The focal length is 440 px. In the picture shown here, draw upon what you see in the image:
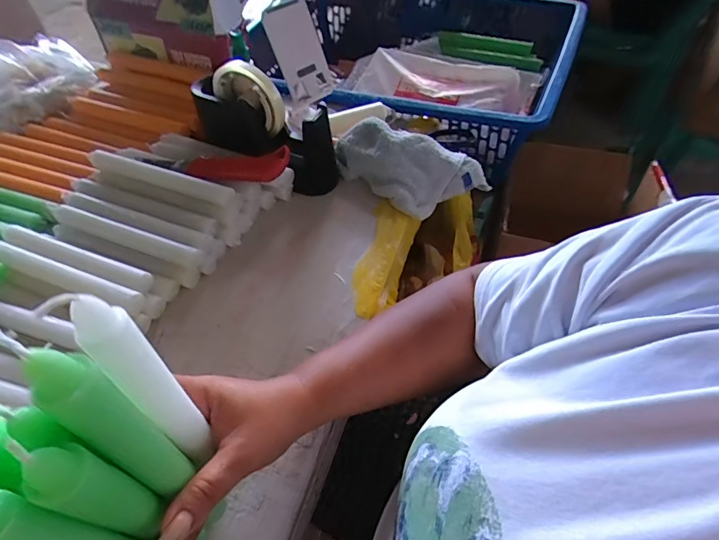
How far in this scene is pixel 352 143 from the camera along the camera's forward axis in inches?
21.31

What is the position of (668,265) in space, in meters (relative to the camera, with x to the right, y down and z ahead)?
(0.150, -0.002, 0.211)

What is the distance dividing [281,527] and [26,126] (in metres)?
0.67

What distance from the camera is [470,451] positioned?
0.24 m

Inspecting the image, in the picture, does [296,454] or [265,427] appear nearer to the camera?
[265,427]

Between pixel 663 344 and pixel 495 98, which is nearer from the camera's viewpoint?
pixel 663 344

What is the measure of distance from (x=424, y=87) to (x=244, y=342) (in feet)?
1.78

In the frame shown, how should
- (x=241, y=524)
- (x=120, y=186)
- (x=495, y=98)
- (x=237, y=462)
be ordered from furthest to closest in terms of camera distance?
(x=495, y=98) → (x=120, y=186) → (x=241, y=524) → (x=237, y=462)

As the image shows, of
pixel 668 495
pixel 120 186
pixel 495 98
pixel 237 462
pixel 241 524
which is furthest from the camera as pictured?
pixel 495 98

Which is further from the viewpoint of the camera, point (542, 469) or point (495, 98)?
point (495, 98)

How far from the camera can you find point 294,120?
0.66 metres

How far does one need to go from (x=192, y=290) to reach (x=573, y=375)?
37.3cm

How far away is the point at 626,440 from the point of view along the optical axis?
185mm

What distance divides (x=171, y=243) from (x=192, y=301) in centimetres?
6.4

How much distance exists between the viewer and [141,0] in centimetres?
64.3

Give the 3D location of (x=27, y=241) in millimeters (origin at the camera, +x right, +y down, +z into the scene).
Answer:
(-350, -30, 459)

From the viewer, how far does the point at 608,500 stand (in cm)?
17.9

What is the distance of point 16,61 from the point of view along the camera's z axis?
668 mm

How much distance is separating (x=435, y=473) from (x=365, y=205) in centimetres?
33.4

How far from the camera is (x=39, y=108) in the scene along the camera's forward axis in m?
0.64

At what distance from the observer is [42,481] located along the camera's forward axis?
0.16m

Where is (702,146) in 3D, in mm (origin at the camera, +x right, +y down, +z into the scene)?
(858, -309, 1090)

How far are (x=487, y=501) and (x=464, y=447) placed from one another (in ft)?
0.10
